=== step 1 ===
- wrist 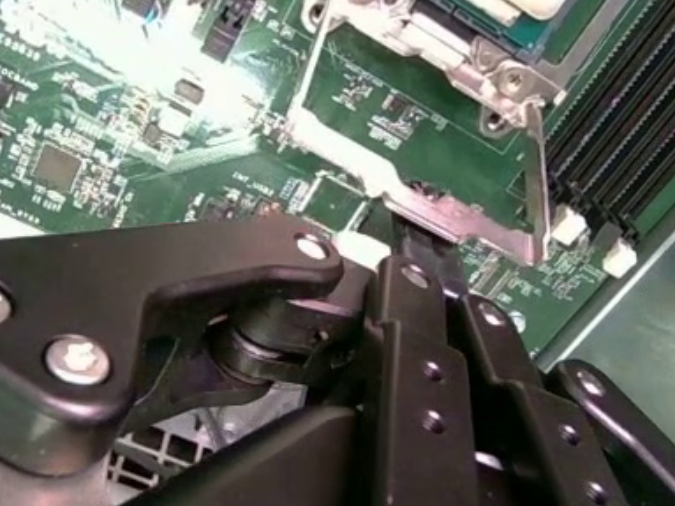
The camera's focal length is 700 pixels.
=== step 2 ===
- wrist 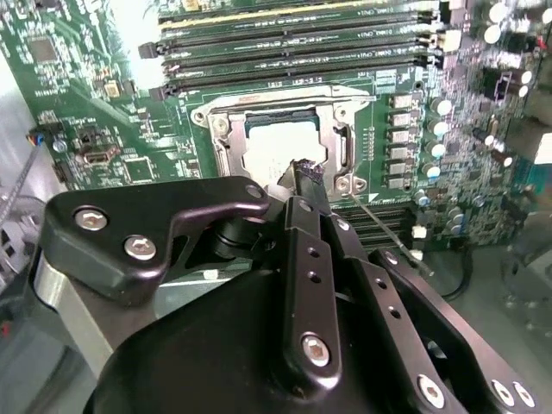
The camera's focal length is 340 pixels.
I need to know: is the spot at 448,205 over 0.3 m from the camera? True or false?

False

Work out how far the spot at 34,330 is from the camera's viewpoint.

Approx. 0.231 m

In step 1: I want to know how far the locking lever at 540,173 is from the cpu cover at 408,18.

Approx. 0.056 m

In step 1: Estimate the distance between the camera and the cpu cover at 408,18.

Approx. 0.176 m

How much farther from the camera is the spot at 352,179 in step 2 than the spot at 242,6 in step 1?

0.050 m

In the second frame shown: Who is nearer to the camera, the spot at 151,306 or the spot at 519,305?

The spot at 151,306

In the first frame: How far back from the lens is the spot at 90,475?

Approx. 0.073 m

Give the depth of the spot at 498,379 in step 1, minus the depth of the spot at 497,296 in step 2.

-0.108 m

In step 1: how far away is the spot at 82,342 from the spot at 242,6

Approx. 0.118 m

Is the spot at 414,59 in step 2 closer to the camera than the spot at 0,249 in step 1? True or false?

False

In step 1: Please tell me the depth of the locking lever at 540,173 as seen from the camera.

Approx. 0.192 m

